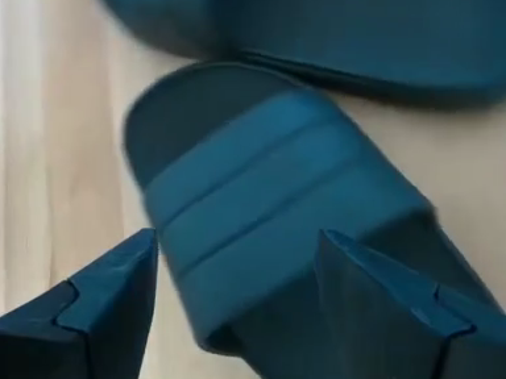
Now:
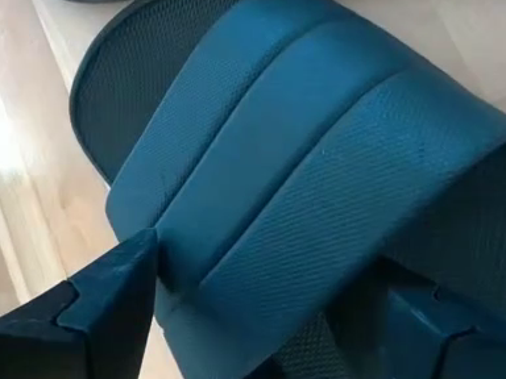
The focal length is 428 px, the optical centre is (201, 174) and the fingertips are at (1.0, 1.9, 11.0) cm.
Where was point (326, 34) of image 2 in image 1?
[330, 130]
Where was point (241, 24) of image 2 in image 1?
[281, 108]
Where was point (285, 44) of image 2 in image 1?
[302, 129]
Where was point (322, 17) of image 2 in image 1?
[332, 119]
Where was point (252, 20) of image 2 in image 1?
[289, 107]
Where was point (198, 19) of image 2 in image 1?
[249, 92]
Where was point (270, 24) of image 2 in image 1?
[300, 114]
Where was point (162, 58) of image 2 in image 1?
[213, 108]
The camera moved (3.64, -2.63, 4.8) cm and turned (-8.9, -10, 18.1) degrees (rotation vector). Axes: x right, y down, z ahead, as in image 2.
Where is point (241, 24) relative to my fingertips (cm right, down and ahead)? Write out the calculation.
Match in image 1: (281, 108)
Lens distortion: small
Corrected for the turn = (281, 108) rotated by (8.9, 10, -18.1) degrees = (328, -2)
Disparity in x = 328 - 241 = 87 px
Pixels from centre = 328 - 201 = 127 px
Depth = (focal length * move right - pixels from centre * move ahead) / disparity = (428 * 3.64 - 127 * 4.8) / 87 = (1557.92 - 609.6) / 87 = 948.32 / 87 = 10.9 cm
Right of the camera = (x - centre x) * depth / focal length = (241 - 201) * 10.9 / 428 = 1.0 cm
Down from the camera = (y - centre y) * depth / focal length = (24 - 174) * 10.9 / 428 = -3.8 cm
From the fingertips = (right, down, depth) - fingertips = (1.0, -3.8, 10.9) - (1.0, 1.9, 11.0) = (0.0, -5.7, -0.1) cm
Between the fingers? no
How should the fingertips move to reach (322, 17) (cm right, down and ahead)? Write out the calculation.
Match in image 1: (332, 119)
Lens distortion: small
Corrected for the turn = (332, 119) rotated by (8.9, 10, -18.1) degrees = (387, -12)
Disparity in x = 387 - 322 = 65 px
Pixels from centre = 387 - 201 = 186 px
Depth = (focal length * move right - pixels from centre * move ahead) / disparity = (428 * 3.64 - 186 * 4.8) / 65 = (1557.92 - 892.8) / 65 = 665.12 / 65 = 10.2 cm
Right of the camera = (x - centre x) * depth / focal length = (322 - 201) * 10.2 / 428 = 2.9 cm
Down from the camera = (y - centre y) * depth / focal length = (17 - 174) * 10.2 / 428 = -3.7 cm
From the fingertips = (right, down, depth) - fingertips = (2.9, -3.7, 10.2) - (1.0, 1.9, 11.0) = (1.9, -5.6, -0.8) cm
Between the fingers? no
